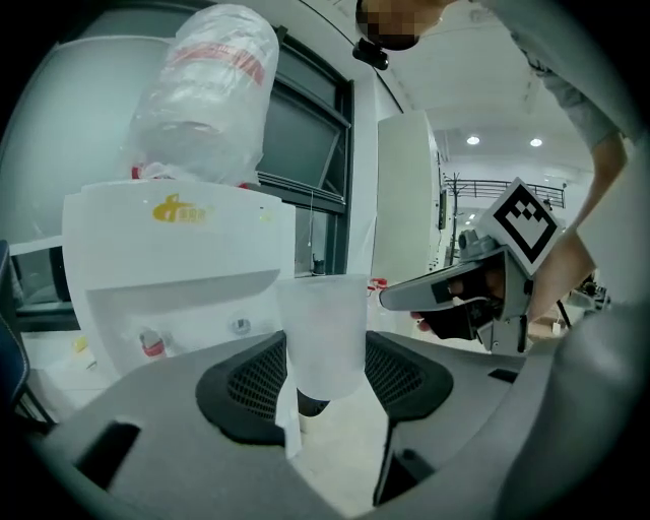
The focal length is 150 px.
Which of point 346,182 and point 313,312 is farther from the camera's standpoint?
point 346,182

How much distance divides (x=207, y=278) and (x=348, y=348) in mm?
164

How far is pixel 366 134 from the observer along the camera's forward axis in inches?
44.94

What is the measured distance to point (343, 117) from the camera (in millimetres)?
1094

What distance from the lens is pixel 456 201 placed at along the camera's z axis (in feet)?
6.665

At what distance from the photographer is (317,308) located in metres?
0.073

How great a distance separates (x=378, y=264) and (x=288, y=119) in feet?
4.441

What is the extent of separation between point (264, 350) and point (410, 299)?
130 mm

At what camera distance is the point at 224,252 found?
158mm

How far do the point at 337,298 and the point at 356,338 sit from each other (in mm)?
30

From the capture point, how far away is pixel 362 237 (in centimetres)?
126.5

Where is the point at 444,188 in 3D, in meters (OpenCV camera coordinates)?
(1.299, -0.761, 1.331)

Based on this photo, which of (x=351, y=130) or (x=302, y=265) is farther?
(x=302, y=265)

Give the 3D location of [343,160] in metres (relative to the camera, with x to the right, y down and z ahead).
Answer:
(0.176, -0.882, 1.246)

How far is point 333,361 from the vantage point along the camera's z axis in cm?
7.7

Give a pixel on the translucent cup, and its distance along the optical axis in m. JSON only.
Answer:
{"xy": [325, 326], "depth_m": 0.074}

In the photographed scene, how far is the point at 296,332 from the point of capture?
0.080m

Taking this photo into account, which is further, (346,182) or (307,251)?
(307,251)
